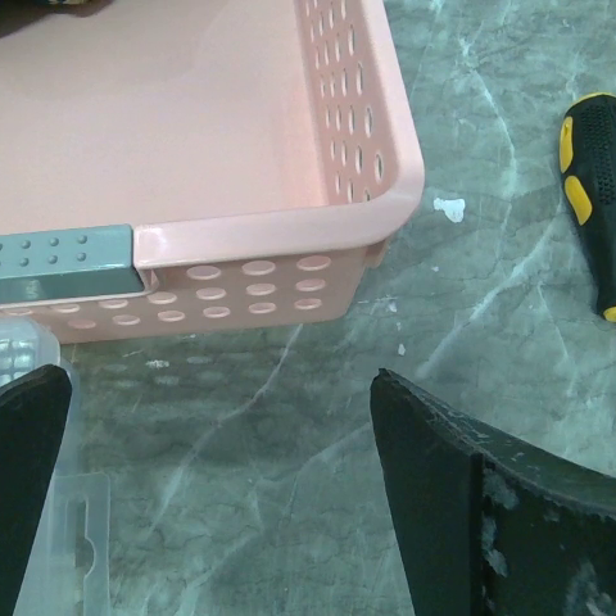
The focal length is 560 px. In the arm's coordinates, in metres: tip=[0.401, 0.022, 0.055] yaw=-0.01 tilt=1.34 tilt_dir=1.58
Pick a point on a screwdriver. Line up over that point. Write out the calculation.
Screwdriver: pixel (601, 153)
Spot straight below the gripper: (230, 418)
Gap right in the picture ≈ 0.130 m
Gap up in the picture ≈ 0.084 m
Picture right, in the arm's axes = (cos(yaw), sin(yaw)) = (cos(-0.01), sin(-0.01)) = (1.000, -0.010)
Picture up, in the arm's axes = (-sin(yaw), cos(yaw)) = (0.010, 1.000)
Move = gap right * picture right + gap up * picture up = 0.130 * (1.000, -0.010) + 0.084 * (0.010, 1.000) = (0.131, 0.083) m
Target = tip + move = (0.401, 0.022) + (0.131, 0.083) = (0.532, 0.105) m
Distance to move = sqrt(0.131^2 + 0.083^2) = 0.155 m
Already lined up (within 0.02 m)? 0.155 >= 0.02, so no
